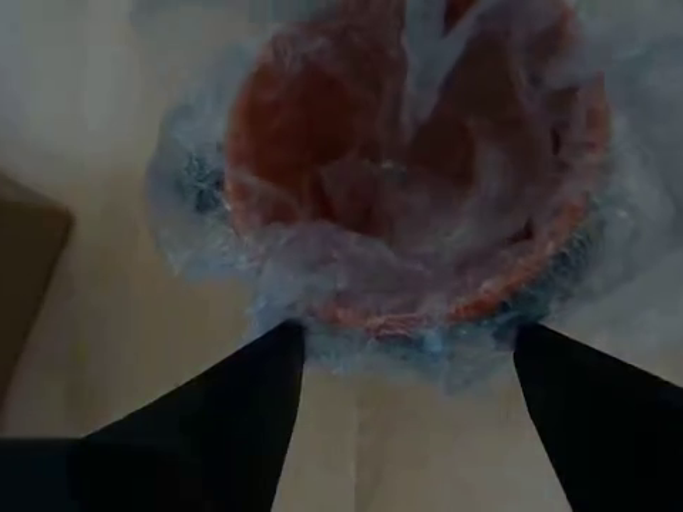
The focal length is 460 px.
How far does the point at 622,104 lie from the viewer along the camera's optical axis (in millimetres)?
190

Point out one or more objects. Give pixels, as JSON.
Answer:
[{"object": "bubble-wrapped red mug", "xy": [411, 171]}]

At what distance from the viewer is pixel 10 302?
25.6 cm

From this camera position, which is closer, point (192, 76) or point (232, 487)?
point (232, 487)

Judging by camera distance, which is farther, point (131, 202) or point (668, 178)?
point (131, 202)

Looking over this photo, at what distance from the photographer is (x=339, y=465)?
0.210 metres

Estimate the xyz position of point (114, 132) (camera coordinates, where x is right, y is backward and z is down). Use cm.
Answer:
(-12.6, -26.2, -6.8)

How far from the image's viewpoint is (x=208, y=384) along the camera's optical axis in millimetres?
73

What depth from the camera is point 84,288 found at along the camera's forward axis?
0.259 meters

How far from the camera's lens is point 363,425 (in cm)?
20.9

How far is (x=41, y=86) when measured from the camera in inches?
11.02

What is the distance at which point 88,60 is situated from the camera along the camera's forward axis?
27.1 cm

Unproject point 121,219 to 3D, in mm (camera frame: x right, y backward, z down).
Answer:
(-119, -256, -20)

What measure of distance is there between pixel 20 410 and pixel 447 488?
0.236 m

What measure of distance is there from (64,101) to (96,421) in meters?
0.182

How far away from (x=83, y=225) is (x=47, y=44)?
114 mm

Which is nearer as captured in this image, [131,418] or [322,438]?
[131,418]

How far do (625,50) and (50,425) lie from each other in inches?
13.43
